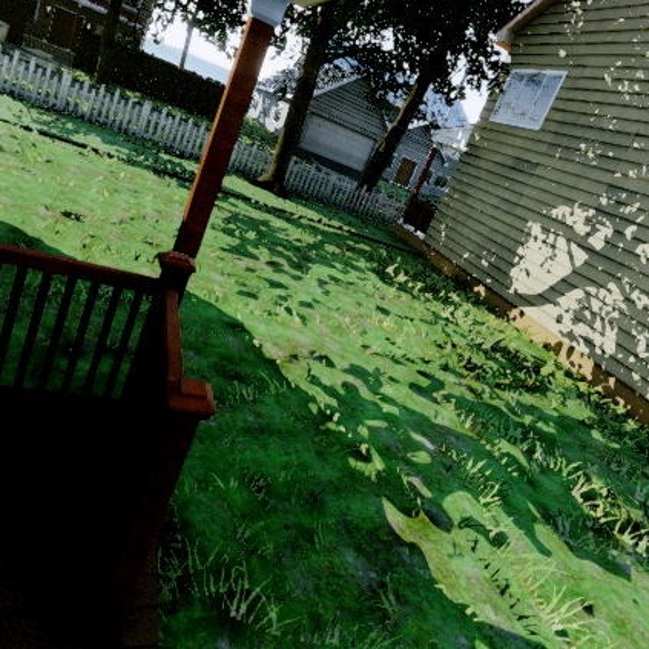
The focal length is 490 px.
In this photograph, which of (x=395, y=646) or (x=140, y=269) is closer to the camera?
(x=395, y=646)

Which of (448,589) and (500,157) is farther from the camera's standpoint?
(500,157)

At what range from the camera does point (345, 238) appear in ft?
39.4

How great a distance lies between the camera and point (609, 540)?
14.5ft

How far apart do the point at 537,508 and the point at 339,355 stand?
250 cm

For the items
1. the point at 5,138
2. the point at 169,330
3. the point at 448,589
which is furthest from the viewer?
the point at 5,138

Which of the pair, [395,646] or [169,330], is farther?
[395,646]

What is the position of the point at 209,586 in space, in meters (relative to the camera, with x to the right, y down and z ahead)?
(-0.57, 1.30, 2.74)

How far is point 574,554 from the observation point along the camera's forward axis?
4.09 metres

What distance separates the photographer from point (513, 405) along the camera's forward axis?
6382 mm

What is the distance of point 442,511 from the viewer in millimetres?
3956

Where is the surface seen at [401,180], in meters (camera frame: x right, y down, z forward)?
(6.50, -12.21, 39.52)

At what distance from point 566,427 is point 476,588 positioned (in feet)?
12.3

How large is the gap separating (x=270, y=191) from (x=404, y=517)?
11745 mm

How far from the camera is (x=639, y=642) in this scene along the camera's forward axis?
350 centimetres

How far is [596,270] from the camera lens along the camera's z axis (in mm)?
8800

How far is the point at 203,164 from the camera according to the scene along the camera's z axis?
273 centimetres

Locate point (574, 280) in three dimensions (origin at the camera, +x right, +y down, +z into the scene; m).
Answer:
(4.87, -0.90, 9.19)

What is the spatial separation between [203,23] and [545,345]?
873 inches

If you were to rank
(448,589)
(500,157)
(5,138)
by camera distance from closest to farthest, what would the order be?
(448,589), (5,138), (500,157)

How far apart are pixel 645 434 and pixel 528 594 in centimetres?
444

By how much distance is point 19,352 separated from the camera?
377 cm

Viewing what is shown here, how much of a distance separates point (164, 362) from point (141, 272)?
13.7 ft
